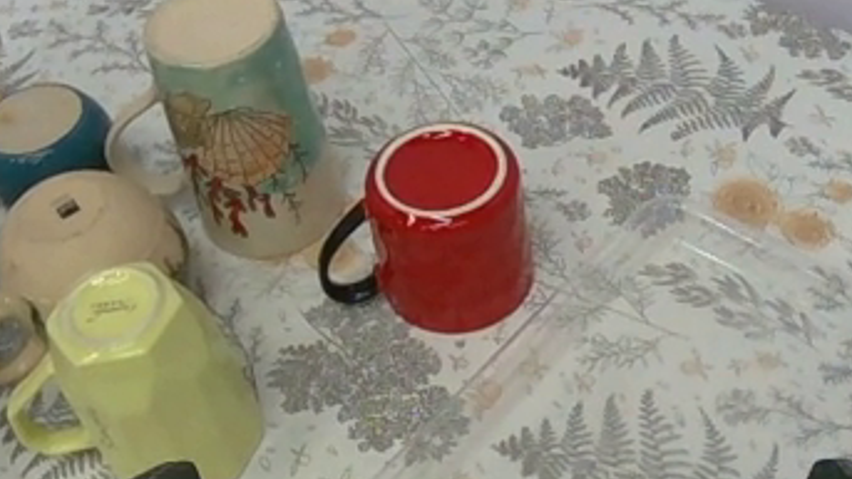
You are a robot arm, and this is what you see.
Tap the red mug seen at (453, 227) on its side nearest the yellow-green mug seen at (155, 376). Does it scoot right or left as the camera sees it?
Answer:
right
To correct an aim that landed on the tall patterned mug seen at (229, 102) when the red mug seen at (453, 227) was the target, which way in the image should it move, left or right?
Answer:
right
